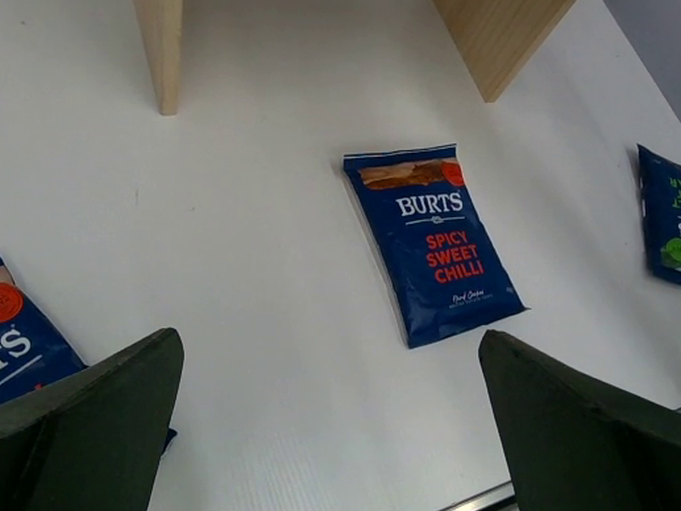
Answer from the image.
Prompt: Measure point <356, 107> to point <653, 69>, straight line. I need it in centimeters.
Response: That's roughly 59.8 cm.

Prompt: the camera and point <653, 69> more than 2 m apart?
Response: no

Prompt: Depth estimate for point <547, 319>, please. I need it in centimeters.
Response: 51.7 cm, roughly.

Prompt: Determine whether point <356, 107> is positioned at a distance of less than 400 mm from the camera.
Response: no

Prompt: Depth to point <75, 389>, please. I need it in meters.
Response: Its depth is about 0.096 m.

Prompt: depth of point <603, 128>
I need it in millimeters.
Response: That's 694 mm.

